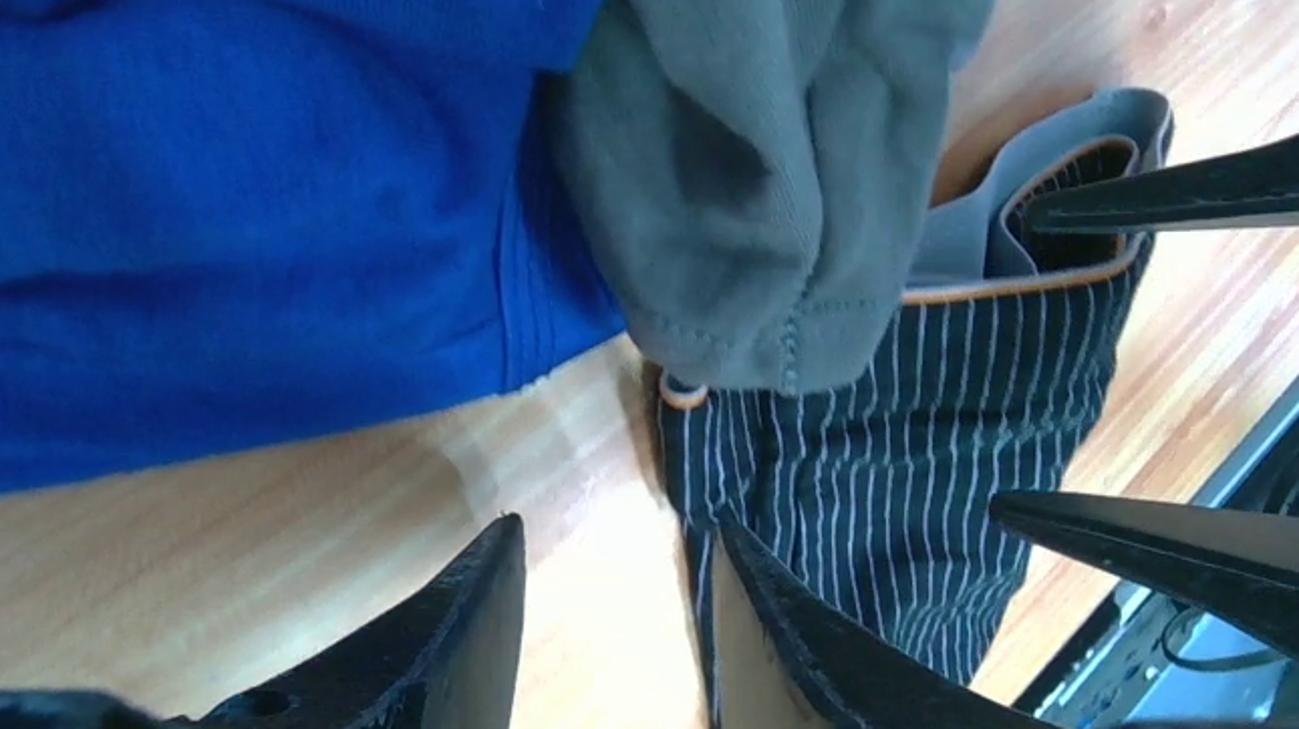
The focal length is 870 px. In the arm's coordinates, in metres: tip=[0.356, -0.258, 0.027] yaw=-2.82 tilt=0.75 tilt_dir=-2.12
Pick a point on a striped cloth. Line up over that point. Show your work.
Striped cloth: pixel (907, 488)
Going straight down, the gripper lands at: (561, 496)
Gap right in the image ~ 0.081 m
Gap up in the image ~ -0.014 m
Image right, in the arm's axes = (cos(yaw), sin(yaw)) = (cos(-2.82), sin(-2.82)) = (-0.949, -0.316)
Image up, in the arm's axes = (-sin(yaw), cos(yaw)) = (0.316, -0.949)
Move = gap right * image right + gap up * image up = 0.081 * (-0.949, -0.316) + (-0.014) * (0.316, -0.949) = (-0.081, -0.012) m
Target = tip + move = (0.356, -0.258) + (-0.081, -0.012) = (0.275, -0.270) m
Length of the move = sqrt((-0.081)**2 + (-0.012)**2) = 0.082 m
Lined up before the move (within 0.02 m)? 0.082 >= 0.02, so no
